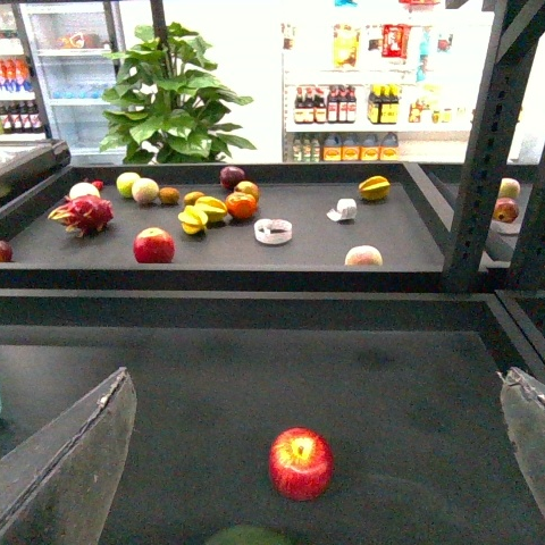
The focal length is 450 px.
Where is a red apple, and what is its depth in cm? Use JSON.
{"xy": [301, 463], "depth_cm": 51.7}
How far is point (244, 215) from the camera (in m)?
1.26
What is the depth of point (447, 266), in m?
0.81
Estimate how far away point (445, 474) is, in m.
0.57
